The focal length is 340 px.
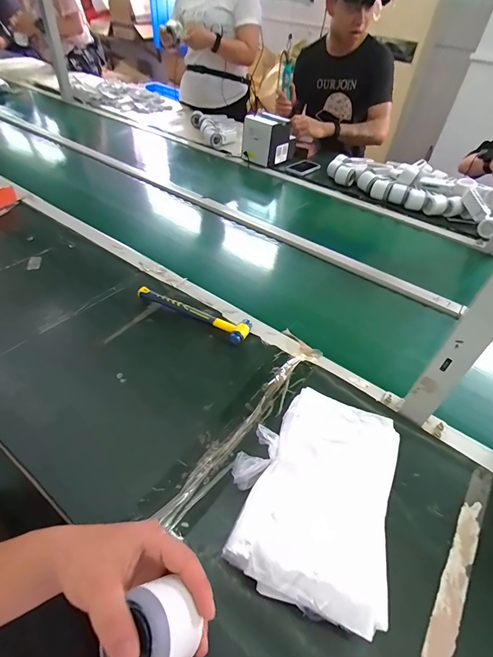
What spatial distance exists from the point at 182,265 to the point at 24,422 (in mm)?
1545

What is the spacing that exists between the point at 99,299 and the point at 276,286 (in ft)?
5.53

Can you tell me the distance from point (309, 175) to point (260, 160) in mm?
184

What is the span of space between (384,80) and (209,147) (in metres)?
0.74

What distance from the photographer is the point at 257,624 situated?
0.37 meters

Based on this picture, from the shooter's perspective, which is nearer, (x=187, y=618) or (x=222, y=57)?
(x=187, y=618)

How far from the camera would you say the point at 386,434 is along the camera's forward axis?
1.516ft

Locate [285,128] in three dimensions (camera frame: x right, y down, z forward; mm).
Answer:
(140, -718, 1232)

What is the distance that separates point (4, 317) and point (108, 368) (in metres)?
0.23

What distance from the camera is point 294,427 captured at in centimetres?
46.7

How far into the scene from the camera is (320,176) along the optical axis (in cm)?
125.0

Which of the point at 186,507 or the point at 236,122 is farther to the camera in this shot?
the point at 236,122

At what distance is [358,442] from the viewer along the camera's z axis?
45.6 centimetres

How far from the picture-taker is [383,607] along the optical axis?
35.6 centimetres

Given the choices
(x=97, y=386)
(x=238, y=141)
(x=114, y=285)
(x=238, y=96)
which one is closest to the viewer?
(x=97, y=386)

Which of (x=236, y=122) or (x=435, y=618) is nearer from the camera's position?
(x=435, y=618)

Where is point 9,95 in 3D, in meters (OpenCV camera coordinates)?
(-1.231, -1.212, 1.781)

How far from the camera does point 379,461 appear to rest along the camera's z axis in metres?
0.45

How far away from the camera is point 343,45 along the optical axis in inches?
51.76

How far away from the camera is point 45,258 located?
794mm

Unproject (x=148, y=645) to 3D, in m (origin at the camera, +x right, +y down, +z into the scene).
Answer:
(-0.067, 0.217, 0.234)

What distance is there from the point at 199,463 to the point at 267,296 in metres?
2.02

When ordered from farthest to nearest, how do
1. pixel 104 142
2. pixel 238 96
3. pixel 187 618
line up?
1. pixel 104 142
2. pixel 238 96
3. pixel 187 618
